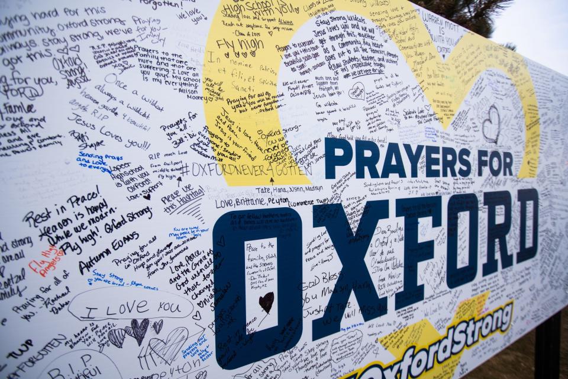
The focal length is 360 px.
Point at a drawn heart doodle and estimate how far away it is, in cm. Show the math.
Pixel: (170, 344)
Edge pixels: (156, 354), (188, 331)
Apparent size = sqrt((188 - 156)**2 + (354 - 331)**2) = 39 px
Real size ~ 8.4 cm
Distance from the camera = focal length * real size / apparent size = 360 * 8.4 / 39 = 77.5 cm
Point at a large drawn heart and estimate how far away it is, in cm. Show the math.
Pixel: (491, 125)
Edge pixels: (490, 143), (493, 105)
Apparent size = sqrt((493 - 490)**2 + (143 - 105)**2) = 38 px
Real size ~ 15.3 cm
Distance from the camera = focal length * real size / apparent size = 360 * 15.3 / 38 = 144.9 cm
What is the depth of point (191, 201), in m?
0.78
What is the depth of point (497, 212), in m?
1.49
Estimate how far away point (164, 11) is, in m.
0.76
